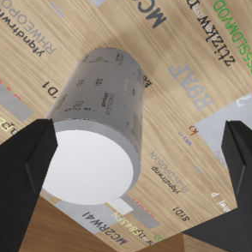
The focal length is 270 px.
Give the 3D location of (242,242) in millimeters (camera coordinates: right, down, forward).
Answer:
(170, 169, 393)

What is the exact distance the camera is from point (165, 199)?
0.351 meters

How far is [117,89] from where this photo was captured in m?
0.182

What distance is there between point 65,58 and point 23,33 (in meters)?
0.040

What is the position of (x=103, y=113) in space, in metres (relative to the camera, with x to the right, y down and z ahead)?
(-0.012, -0.007, 0.154)

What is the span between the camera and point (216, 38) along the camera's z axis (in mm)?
230

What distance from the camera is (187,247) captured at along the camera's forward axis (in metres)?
1.690

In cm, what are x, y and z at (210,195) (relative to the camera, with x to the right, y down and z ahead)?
(10.6, 8.6, 34.1)

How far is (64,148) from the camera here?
0.152 meters

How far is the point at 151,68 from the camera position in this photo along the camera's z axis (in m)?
0.251

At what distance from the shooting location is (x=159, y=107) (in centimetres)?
27.4

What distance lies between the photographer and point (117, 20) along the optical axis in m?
0.229

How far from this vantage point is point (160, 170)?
1.061 feet
